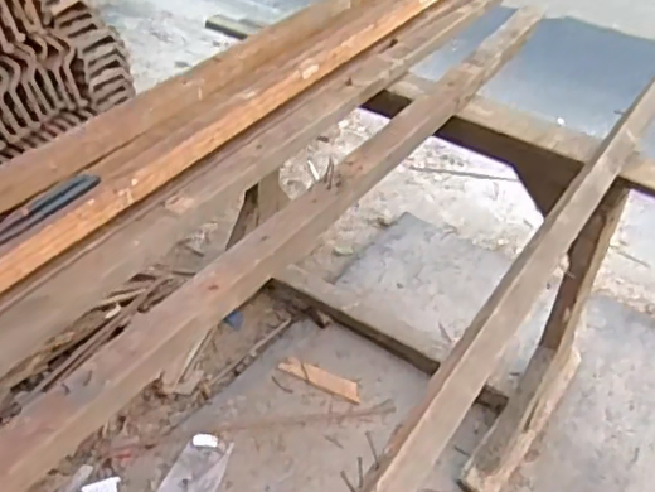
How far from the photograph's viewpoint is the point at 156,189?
3.835 ft

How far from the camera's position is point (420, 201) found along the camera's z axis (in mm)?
2572

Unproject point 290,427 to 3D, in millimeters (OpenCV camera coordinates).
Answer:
(-91, 442, 1803)

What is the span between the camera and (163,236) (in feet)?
3.654

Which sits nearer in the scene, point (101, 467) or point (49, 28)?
point (101, 467)

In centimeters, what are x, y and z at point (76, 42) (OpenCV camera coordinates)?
(-72.3, -58.5, 210.9)

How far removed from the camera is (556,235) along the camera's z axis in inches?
42.05

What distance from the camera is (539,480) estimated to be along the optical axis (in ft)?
5.599

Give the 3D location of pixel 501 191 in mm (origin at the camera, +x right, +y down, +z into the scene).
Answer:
(628, -197, 2677)

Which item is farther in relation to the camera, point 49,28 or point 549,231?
point 49,28

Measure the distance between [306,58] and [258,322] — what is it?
870 mm

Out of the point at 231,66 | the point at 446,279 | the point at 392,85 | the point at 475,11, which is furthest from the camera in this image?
the point at 446,279

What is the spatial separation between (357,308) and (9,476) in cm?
130.3

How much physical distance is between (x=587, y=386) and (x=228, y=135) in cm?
123.2

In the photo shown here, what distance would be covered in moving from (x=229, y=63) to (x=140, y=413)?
925 millimetres

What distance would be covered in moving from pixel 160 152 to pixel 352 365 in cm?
92.5

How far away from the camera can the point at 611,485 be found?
1.729 meters

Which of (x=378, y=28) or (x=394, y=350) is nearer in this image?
(x=378, y=28)

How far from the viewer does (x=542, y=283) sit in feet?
3.316

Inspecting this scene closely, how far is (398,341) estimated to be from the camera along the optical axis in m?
1.908

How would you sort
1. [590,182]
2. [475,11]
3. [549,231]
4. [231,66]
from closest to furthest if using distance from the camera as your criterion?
[549,231], [590,182], [231,66], [475,11]

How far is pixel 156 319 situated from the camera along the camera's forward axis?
0.968 m

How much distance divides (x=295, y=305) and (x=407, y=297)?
1.068ft
